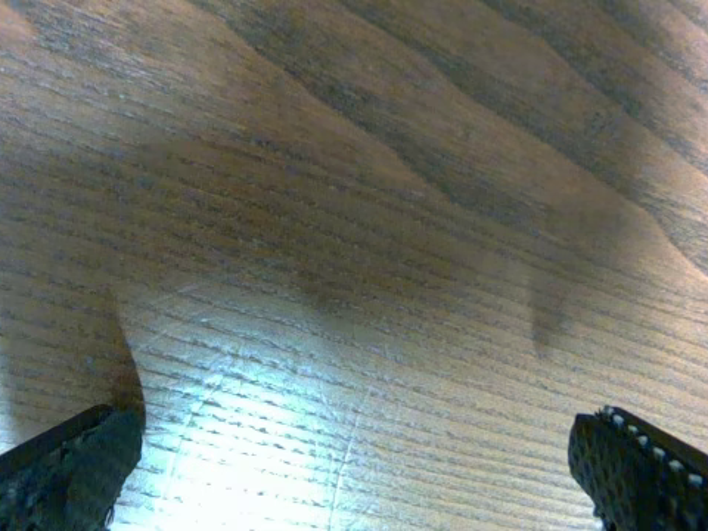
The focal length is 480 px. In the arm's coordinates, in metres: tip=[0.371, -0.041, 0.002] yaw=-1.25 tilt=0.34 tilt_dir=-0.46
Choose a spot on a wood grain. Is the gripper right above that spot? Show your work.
Wood grain: pixel (435, 223)
Going straight down, the gripper lands at: (341, 404)
Offset right in the image ~ 0.021 m
Offset up in the image ~ 0.040 m
Image right, in the arm's axes = (cos(yaw), sin(yaw)) = (cos(-1.25), sin(-1.25)) = (0.315, -0.949)
Image up, in the arm's axes = (-sin(yaw), cos(yaw)) = (0.949, 0.315)
Move = offset right * image right + offset up * image up = 0.021 * (0.315, -0.949) + 0.040 * (0.949, 0.315) = (0.045, -0.007) m
New position = tip + move = (0.371, -0.041) + (0.045, -0.007) = (0.416, -0.048) m
Distance to move = sqrt(0.045**2 + (-0.007)**2) = 0.046 m
Lined up (within 0.02 m)? 0.046 >= 0.02, so no
